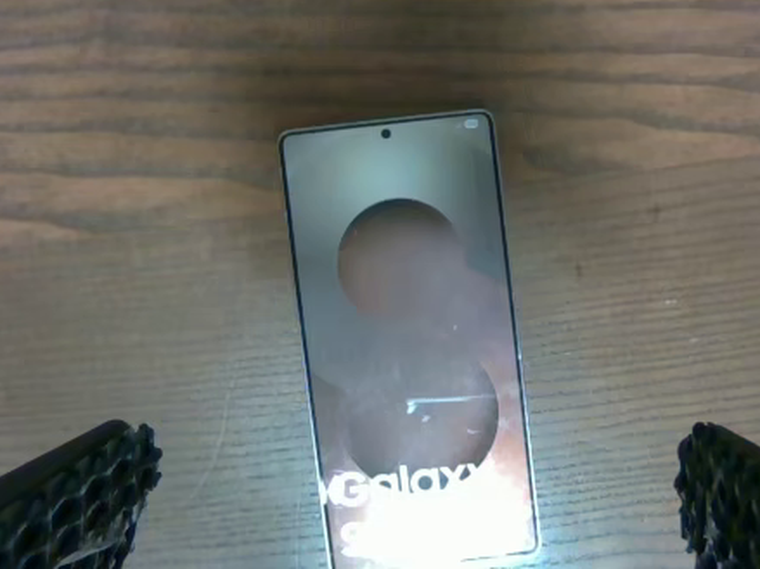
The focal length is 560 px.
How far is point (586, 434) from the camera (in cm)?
21.3
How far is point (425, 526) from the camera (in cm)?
19.9
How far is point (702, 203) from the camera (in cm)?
21.4
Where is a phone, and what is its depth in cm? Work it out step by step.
Location: (395, 213)
Edges: (304, 356), (514, 332)
Size in pixels = √((514 - 304)² + (356 - 332)²) = 211 px
Physical size ≈ 7.4 cm
Depth = focal length · physical size / size in pixels = 560 · 7.4 / 211 = 19.6 cm
